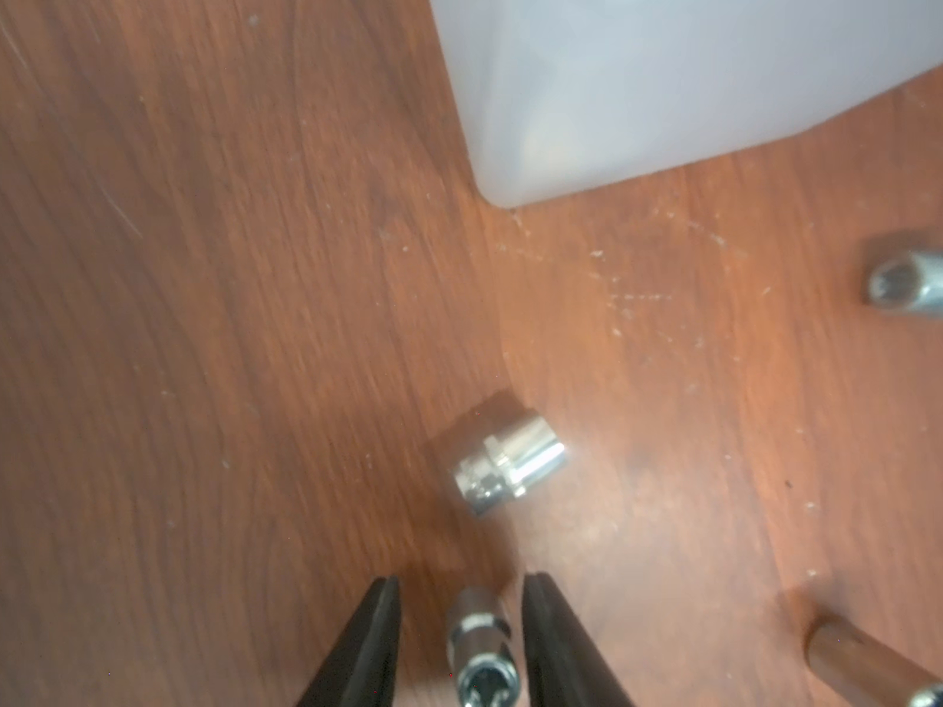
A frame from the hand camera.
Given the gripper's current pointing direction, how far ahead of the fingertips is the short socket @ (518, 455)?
Close to 0.013 m.
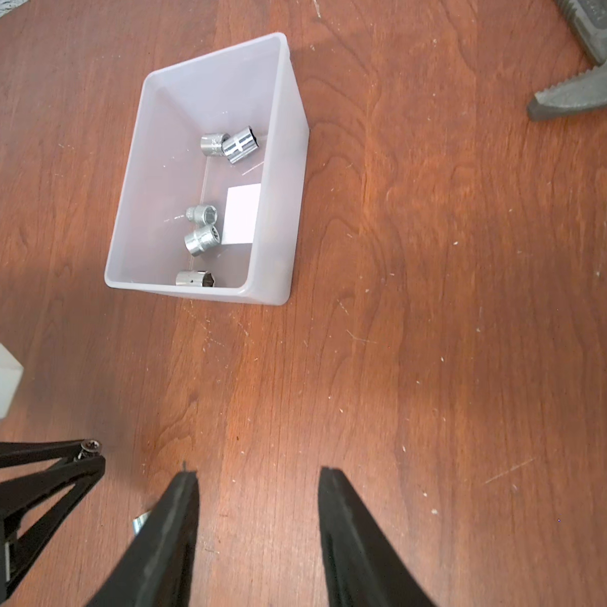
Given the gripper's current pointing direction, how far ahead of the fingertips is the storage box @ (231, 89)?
Close to 0.213 m.
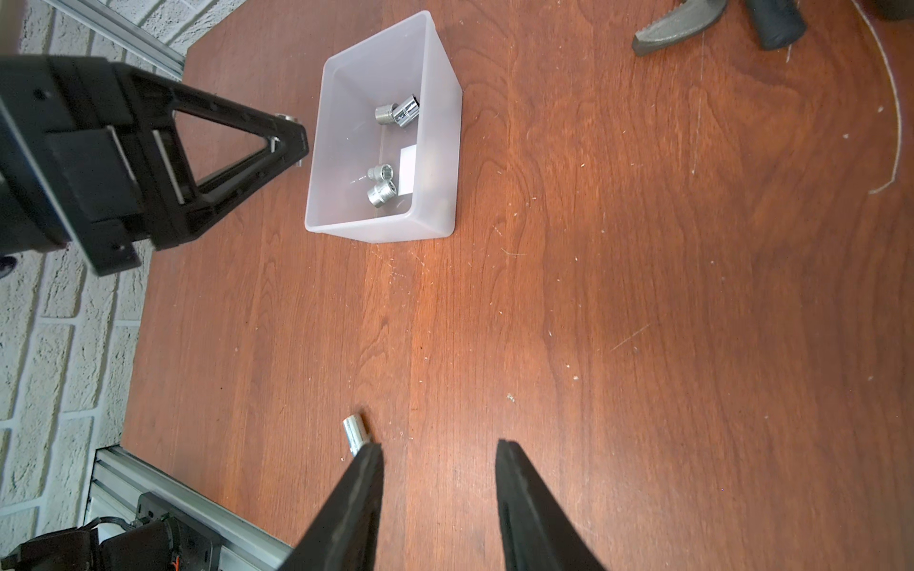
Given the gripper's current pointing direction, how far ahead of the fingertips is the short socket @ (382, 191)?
Close to 0.242 m.
